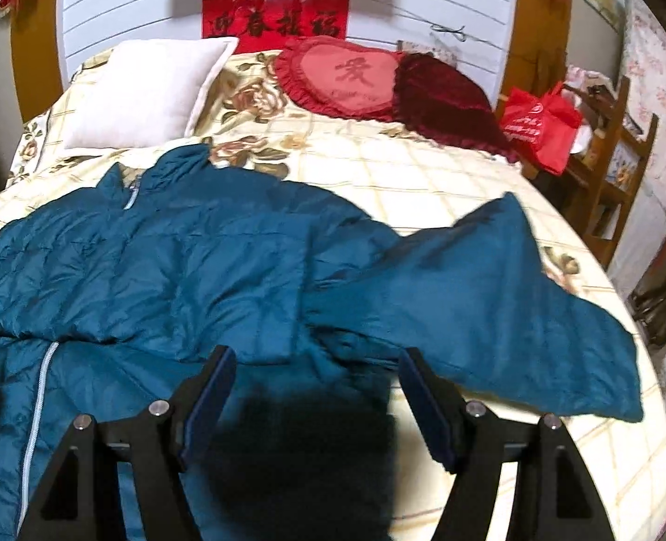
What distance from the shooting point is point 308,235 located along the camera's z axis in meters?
0.23

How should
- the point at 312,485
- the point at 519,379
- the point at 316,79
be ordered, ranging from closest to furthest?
the point at 312,485 → the point at 519,379 → the point at 316,79

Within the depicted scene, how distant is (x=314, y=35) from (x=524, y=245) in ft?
3.11

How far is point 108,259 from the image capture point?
0.630 ft

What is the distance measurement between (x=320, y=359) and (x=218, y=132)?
0.66 m

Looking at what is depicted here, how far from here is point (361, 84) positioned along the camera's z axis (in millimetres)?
729

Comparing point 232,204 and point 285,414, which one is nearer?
point 285,414

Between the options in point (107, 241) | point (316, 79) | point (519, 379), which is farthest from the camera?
point (316, 79)

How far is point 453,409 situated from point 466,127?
93.4cm

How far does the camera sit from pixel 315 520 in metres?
0.11

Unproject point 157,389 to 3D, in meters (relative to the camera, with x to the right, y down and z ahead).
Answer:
(-0.113, 0.077, 0.148)

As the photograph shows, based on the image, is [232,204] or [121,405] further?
[232,204]

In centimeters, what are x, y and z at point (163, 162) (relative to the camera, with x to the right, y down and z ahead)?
(-21.2, -13.9, 29.6)

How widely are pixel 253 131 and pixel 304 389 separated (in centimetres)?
65.3

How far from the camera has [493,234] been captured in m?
0.18

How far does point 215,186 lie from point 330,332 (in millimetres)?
230

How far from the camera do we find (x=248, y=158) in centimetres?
42.4

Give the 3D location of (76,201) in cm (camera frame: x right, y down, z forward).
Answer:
(-36.2, -10.2, 27.4)

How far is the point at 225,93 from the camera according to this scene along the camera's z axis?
661 mm

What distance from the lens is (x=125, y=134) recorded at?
47.3 cm

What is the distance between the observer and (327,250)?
23.2 cm

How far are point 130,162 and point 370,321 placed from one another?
21.82 inches
